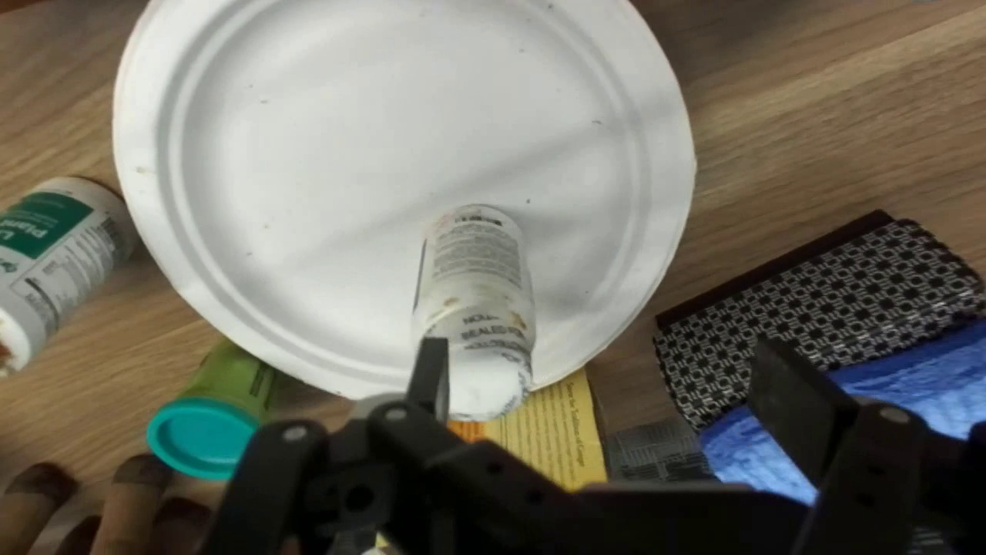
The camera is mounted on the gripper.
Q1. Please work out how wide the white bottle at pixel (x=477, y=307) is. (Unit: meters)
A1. Around 0.043 meters, I'd say.

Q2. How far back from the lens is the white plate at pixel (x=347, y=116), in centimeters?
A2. 21.7 centimeters.

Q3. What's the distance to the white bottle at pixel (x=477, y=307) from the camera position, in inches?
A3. Roughly 7.4 inches.

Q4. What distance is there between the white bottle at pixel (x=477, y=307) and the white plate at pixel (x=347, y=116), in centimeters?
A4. Looks like 9.3 centimeters.

